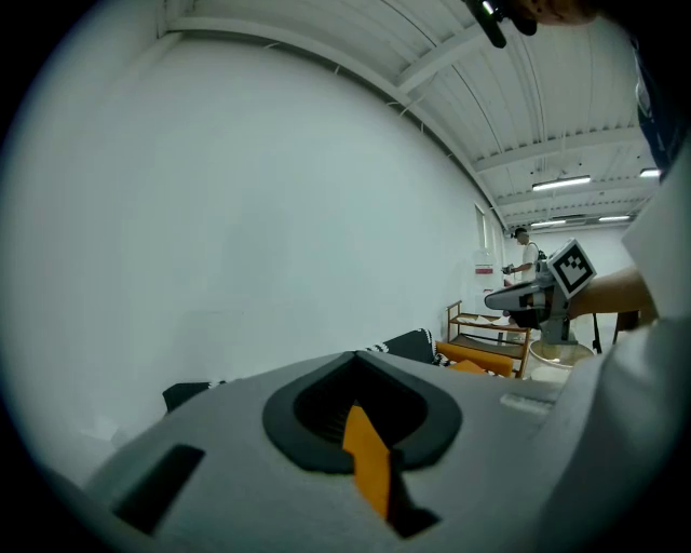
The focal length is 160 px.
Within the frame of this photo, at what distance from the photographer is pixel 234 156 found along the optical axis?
527mm

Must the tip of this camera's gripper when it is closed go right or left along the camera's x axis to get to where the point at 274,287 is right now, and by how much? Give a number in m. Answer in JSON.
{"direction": "left", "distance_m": 0.308}

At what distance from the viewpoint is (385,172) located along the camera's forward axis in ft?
3.331

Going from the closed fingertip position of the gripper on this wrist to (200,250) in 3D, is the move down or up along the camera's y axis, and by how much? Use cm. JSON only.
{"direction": "up", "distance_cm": 14.0}

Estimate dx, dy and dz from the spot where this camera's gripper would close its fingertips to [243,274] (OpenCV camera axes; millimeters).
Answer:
(-413, -47, 460)

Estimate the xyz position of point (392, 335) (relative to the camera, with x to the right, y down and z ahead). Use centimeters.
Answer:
(29.1, 40.5, 100.3)

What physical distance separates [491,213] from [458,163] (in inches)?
85.27

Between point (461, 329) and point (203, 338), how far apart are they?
6.647 ft

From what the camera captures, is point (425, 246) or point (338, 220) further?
point (425, 246)

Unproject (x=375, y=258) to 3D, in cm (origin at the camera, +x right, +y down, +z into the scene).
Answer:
(15.9, -8.5, 93.4)

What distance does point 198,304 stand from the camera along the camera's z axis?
1.540 feet

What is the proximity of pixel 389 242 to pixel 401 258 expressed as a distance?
0.149 m

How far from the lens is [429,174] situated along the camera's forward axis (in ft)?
4.464

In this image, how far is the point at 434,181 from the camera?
140.7cm

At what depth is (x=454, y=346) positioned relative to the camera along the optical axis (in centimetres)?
101.0

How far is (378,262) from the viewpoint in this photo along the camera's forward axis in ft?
3.100

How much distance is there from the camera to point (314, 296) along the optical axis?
28.72 inches

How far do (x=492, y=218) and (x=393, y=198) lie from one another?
3896mm

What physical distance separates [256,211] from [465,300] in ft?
7.436

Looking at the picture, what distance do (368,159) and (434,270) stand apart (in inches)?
40.03

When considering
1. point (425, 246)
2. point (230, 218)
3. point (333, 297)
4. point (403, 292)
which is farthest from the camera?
point (425, 246)

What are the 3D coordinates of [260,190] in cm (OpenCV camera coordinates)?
(-37.0, -35.2, 60.1)

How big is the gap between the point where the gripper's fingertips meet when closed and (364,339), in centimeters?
83.6

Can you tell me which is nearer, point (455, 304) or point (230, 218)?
point (230, 218)

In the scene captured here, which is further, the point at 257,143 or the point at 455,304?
the point at 455,304

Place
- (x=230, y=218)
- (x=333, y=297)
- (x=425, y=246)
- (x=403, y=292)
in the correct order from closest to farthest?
(x=230, y=218) < (x=333, y=297) < (x=403, y=292) < (x=425, y=246)

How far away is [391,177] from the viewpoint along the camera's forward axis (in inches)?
41.01
